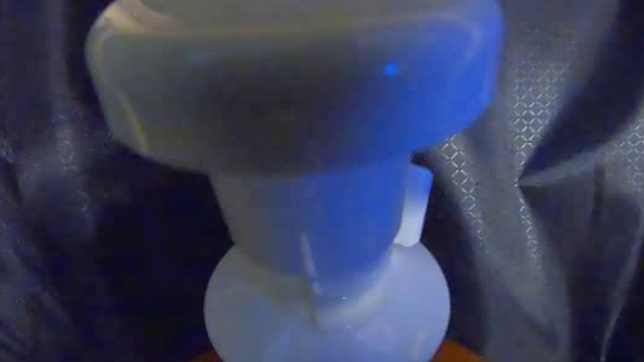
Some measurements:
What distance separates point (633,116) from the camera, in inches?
That's 4.3 inches.
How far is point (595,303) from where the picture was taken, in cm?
13.3 centimeters or so.
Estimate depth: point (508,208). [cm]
It's roughly 12.6 centimeters from the lens.
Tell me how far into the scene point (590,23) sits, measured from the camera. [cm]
That's 10.5 centimeters.
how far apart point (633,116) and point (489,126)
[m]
It comes to 0.060 meters.
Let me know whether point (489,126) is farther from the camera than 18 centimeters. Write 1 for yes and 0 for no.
0
